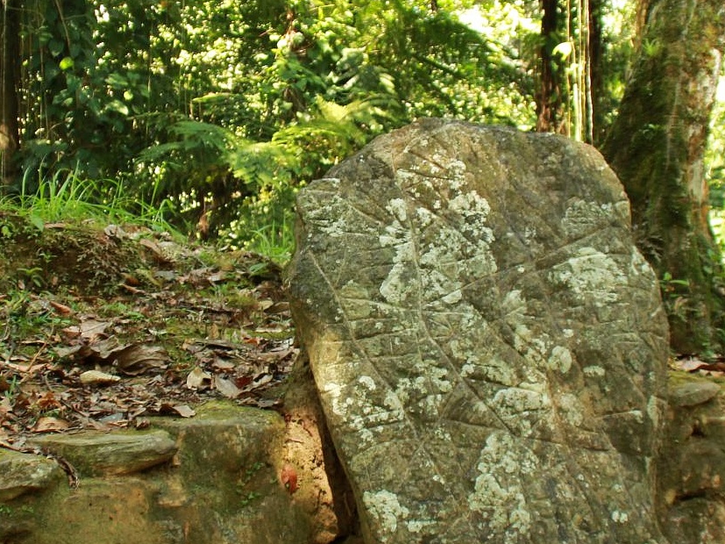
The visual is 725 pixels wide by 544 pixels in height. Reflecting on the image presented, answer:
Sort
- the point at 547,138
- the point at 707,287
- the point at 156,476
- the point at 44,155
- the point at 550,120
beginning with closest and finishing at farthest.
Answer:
the point at 156,476 < the point at 547,138 < the point at 707,287 < the point at 44,155 < the point at 550,120

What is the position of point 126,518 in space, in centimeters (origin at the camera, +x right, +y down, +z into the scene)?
(-62, 64, 283)

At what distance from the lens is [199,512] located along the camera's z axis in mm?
2951

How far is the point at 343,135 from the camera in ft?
25.2

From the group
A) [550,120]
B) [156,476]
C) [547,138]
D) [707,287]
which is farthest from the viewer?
[550,120]

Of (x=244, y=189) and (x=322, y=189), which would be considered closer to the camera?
(x=322, y=189)

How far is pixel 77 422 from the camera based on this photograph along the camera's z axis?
3.12 m

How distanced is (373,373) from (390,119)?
5.46 metres

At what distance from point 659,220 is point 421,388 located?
1804 mm

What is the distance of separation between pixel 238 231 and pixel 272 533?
4378 millimetres

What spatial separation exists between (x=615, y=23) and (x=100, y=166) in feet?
18.0

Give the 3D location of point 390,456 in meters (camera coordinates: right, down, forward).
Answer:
(0.07, 0.50, 2.95)

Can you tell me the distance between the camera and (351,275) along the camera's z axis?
10.2ft

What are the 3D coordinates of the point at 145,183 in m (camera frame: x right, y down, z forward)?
(-1.44, -0.58, 7.17)

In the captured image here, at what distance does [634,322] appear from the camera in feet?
11.0

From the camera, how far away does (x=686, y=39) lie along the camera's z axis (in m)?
4.52

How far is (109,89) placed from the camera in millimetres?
6978

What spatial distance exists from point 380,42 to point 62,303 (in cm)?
551

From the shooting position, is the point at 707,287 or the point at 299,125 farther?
the point at 299,125

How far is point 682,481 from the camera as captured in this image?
11.7 ft

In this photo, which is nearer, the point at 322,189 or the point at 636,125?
the point at 322,189

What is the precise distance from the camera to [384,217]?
3.23m

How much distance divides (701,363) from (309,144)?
4252 mm
